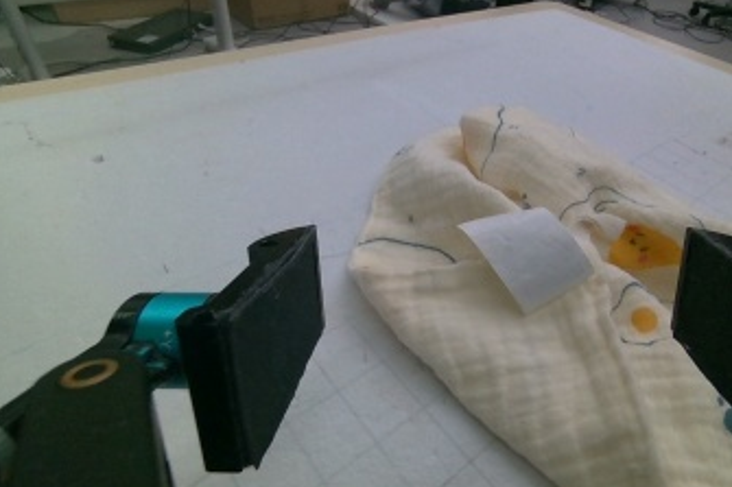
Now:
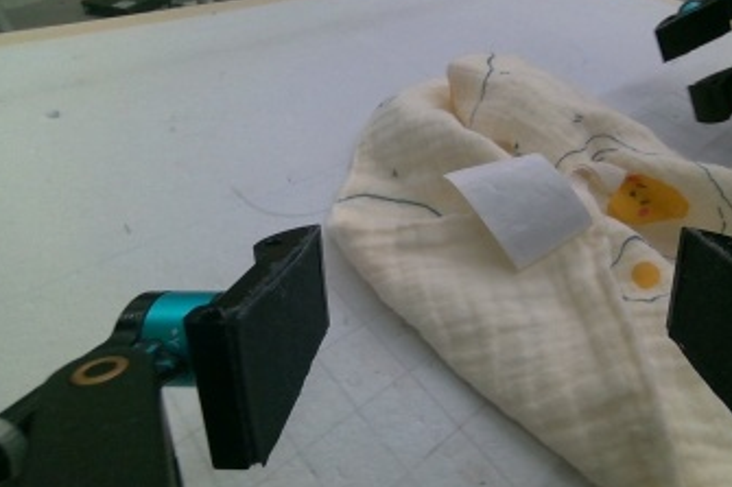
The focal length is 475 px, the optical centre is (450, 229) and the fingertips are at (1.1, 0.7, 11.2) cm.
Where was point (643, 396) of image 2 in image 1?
[639, 436]
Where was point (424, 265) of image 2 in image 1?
[439, 308]
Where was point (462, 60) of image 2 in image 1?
[474, 112]
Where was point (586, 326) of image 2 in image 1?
[588, 368]
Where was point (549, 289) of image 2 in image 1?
[554, 333]
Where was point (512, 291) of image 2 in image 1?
[519, 334]
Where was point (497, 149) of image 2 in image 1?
[506, 201]
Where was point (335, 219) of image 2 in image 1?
[356, 262]
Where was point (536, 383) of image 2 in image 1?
[541, 421]
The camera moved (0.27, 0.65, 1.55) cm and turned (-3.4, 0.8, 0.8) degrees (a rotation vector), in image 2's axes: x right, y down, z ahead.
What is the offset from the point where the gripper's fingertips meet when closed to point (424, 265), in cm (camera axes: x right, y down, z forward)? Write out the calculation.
Match in image 1: (439, 308)
Lens distortion: small
Without the rotation = (439, 308) rotated by (3.4, -0.8, -0.8) degrees = (433, 279)
Parallax in y = 279 − 265 = 14 px
Pixels from centre = 279 − 229 = 50 px
Depth = (focal length × move down − pixels from centre × move ahead) / parallax = (475 × 0.65 − 50 × 1.55) / 14 = (308.75 − 77.5) / 14 = 231.25 / 14 = 16.5 cm
Right of the camera = (x − centre x) × depth / focal length = (424 − 450) × 16.5 / 475 = -0.9 cm
Down from the camera = (y − centre y) × depth / focal length = (265 − 229) × 16.5 / 475 = 1.3 cm
From the fingertips = (right, down, depth) − fingertips = (-0.9, 1.3, 16.5) − (1.1, 0.7, 11.2) = (-2.0, 0.6, 5.3) cm
Is that point where the fingertips would close? no
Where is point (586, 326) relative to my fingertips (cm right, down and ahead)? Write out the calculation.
Match in image 1: (588, 368)
Lens distortion: small
Without the rotation = (588, 368) rotated by (3.4, -0.8, -0.8) degrees = (580, 336)
Parallax in y = 336 − 326 = 10 px
Pixels from centre = 336 − 229 = 107 px
Depth = (focal length × move down − pixels from centre × move ahead) / parallax = (475 × 0.65 − 107 × 1.55) / 10 = (308.75 − 165.85) / 10 = 142.9 / 10 = 14.3 cm
Right of the camera = (x − centre x) × depth / focal length = (586 − 450) × 14.3 / 475 = 4.1 cm
Down from the camera = (y − centre y) × depth / focal length = (326 − 229) × 14.3 / 475 = 2.9 cm
From the fingertips = (right, down, depth) − fingertips = (4.1, 2.9, 14.3) − (1.1, 0.7, 11.2) = (3.0, 2.2, 3.1) cm
Is that point where the fingertips would close? no
